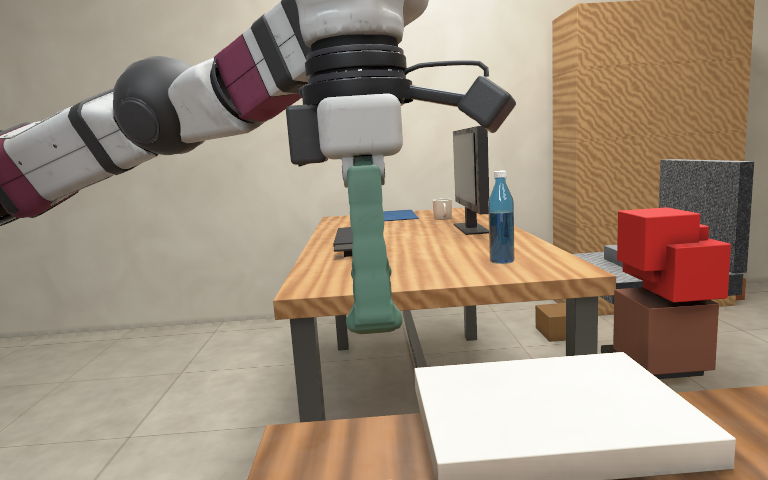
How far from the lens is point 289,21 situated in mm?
373

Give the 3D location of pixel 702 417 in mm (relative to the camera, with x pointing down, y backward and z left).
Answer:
(191, -539, -342)

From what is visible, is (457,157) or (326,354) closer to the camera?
(457,157)

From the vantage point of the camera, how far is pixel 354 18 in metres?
0.283

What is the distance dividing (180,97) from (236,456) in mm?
1747

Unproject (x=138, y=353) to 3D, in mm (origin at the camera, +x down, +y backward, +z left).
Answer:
(662, -2928, 1432)

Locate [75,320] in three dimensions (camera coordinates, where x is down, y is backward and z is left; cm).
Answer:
(53.9, -336.0, 206.5)

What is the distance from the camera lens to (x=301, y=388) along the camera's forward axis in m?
1.279

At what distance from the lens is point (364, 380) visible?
2402 millimetres

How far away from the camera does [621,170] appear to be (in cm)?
291.9

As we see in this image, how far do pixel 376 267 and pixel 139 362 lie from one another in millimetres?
2932

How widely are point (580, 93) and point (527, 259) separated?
1.774 m

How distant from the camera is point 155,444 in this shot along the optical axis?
6.452 feet

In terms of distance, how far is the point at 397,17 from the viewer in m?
0.300

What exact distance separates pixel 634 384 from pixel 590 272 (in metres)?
0.697

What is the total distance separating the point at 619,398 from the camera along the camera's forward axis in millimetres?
589

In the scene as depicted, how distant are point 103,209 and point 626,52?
3.307m

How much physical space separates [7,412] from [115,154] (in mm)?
2523

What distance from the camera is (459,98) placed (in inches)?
11.87

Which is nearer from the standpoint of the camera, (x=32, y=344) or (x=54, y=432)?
(x=54, y=432)

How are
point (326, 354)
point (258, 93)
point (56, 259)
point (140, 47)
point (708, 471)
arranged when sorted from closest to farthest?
point (258, 93), point (708, 471), point (326, 354), point (140, 47), point (56, 259)

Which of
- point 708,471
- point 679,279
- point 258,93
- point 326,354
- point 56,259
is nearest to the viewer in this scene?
point 258,93

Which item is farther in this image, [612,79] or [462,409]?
[612,79]
